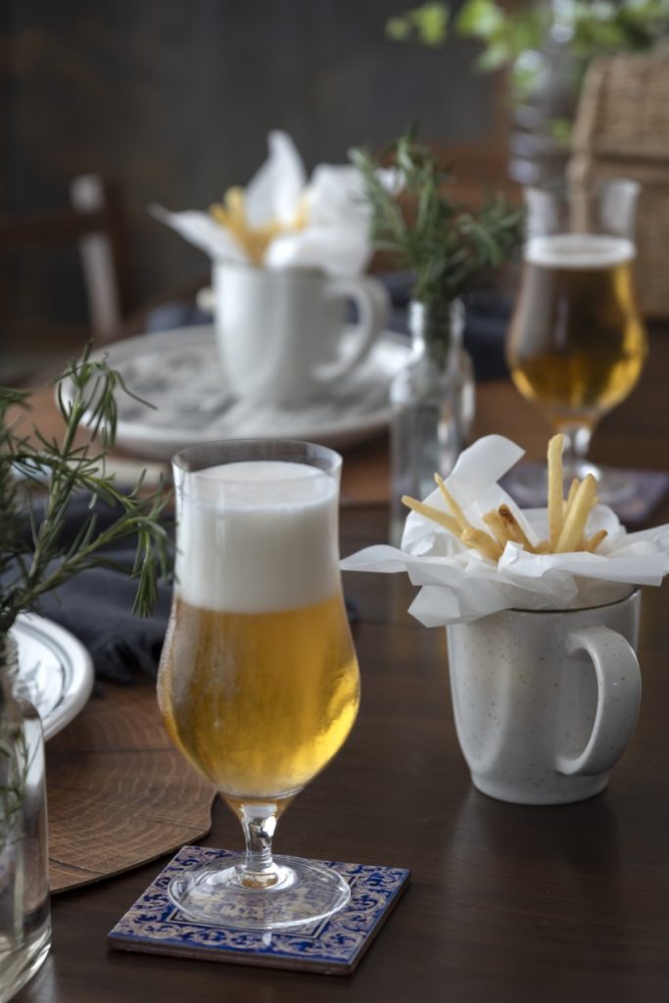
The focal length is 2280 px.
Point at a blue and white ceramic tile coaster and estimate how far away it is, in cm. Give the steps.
Pixel: (255, 946)
Endpoints: (111, 931), (387, 916)
Apparent size = √((387 - 111)² + (931 - 916)²) = 276 px
Physical size ≈ 10.7 cm
Distance from the camera = focal length · physical size / apparent size = 2280 · 10.7 / 276 = 88.4 cm
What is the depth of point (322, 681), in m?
0.889
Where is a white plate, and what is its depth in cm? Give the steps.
Pixel: (221, 415)
Endpoints: (66, 388), (387, 401)
Apparent size = √((387 - 66)² + (401 - 388)²) = 321 px
Physical size ≈ 22.6 cm
Distance from the camera = focal length · physical size / apparent size = 2280 · 22.6 / 321 = 160.5 cm
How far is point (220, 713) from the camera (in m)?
0.884
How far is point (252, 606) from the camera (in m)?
0.882
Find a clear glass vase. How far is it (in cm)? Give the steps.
Pixel: (428, 406)
Endpoints: (399, 543), (449, 304)
Apparent size = √((449 - 399)² + (543 - 304)²) = 244 px
Physical size ≈ 14.6 cm
Distance from the camera = focal length · physical size / apparent size = 2280 · 14.6 / 244 = 136.4 cm
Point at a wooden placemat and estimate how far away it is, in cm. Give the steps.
Pixel: (119, 790)
Endpoints: (98, 879), (142, 680)
Apparent size = √((142 - 98)² + (879 - 680)²) = 204 px
Physical size ≈ 8.9 cm
Distance from the camera = focal length · physical size / apparent size = 2280 · 8.9 / 204 = 99.5 cm
